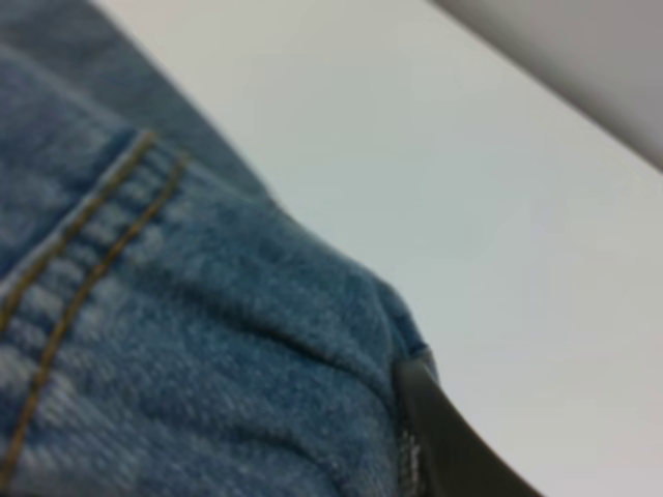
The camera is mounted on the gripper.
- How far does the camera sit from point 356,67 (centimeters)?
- 26.6 cm
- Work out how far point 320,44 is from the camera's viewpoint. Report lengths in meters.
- 0.262 m
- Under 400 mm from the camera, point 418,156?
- yes
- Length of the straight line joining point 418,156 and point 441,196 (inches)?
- 0.8 in
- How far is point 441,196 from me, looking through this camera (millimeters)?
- 266 mm
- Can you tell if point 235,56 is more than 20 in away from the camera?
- no
